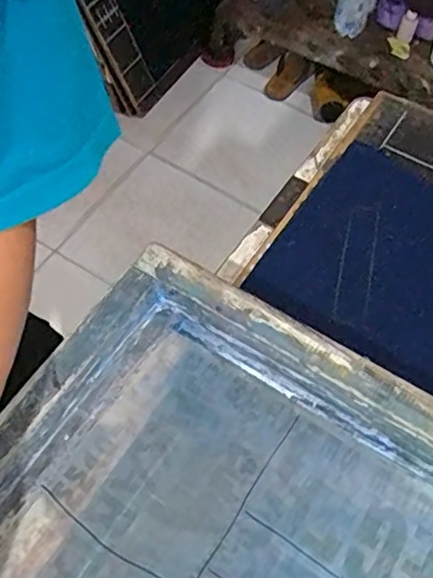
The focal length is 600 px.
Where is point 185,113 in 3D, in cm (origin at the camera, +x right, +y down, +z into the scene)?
(-9.4, -52.9, 178.9)

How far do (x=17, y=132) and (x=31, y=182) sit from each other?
3.5 cm

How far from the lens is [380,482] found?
0.55 meters

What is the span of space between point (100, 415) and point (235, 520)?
160 millimetres

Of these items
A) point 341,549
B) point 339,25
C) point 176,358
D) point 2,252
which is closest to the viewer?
point 2,252

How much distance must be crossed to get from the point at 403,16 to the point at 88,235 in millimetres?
993

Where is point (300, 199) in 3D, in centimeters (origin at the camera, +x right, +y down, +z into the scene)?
(10.2, -10.9, 71.6)

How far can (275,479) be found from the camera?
55.0 cm

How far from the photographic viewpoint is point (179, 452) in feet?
1.85

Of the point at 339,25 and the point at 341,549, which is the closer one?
the point at 341,549

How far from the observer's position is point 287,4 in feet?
5.64

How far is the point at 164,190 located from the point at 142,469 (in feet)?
3.87

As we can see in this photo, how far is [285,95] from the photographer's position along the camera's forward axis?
1785 millimetres

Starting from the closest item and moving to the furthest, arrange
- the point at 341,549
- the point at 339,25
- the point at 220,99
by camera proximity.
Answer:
the point at 341,549
the point at 339,25
the point at 220,99

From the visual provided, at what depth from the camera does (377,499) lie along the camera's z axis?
53.8 centimetres

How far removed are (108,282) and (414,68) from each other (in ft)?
3.21

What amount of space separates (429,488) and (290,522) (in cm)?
12.9

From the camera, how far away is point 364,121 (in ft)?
2.51

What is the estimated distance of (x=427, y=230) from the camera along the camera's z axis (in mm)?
691

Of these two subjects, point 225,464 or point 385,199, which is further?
point 385,199

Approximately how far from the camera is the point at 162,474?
555 millimetres

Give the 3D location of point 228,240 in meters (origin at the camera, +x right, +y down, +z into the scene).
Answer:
(0.032, -0.126, 1.559)

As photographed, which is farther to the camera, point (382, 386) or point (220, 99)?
point (220, 99)
